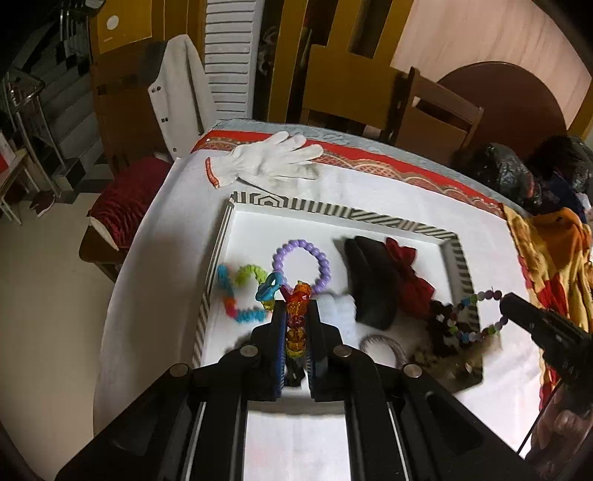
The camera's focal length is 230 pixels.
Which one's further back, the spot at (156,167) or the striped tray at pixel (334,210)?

That would be the spot at (156,167).

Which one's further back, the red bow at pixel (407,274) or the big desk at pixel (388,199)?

That would be the big desk.

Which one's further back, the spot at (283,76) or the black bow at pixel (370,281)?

That would be the spot at (283,76).

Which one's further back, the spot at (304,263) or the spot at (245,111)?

That would be the spot at (245,111).

